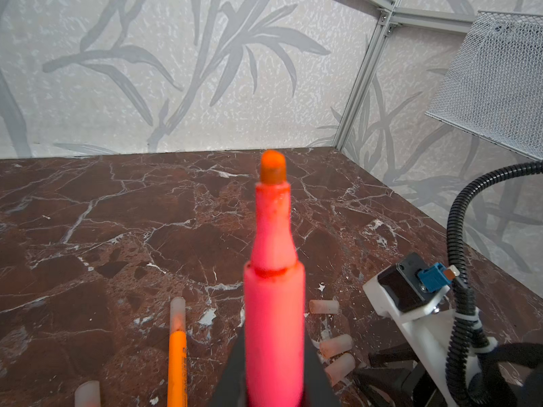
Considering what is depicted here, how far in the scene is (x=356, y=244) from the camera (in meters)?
0.416

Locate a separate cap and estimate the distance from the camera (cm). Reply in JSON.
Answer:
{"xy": [87, 392], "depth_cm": 18.4}

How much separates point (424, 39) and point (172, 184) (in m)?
0.699

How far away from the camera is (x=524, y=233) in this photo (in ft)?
1.573

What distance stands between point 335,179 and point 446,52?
0.389m

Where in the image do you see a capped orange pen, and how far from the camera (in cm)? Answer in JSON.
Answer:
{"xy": [176, 352], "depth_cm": 21.5}

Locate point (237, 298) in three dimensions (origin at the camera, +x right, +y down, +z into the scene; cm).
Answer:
(-4.2, 11.0, 28.4)

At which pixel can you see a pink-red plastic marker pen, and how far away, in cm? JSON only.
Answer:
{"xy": [273, 282], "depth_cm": 5.0}

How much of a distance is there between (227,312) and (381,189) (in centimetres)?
51.6

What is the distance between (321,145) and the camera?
81.4cm

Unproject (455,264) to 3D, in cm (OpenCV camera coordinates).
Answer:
(13.4, 4.2, 16.3)

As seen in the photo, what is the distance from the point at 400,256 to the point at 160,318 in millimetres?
396

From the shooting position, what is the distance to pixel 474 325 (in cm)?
14.6

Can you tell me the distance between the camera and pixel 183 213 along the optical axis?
0.376 metres

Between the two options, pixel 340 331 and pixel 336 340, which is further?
pixel 340 331

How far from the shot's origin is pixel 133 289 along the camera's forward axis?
26.5 cm

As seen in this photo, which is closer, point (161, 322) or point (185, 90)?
point (161, 322)

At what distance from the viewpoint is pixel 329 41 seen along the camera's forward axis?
23.96 inches

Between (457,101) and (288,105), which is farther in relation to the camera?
(288,105)

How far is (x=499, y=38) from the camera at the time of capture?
438mm
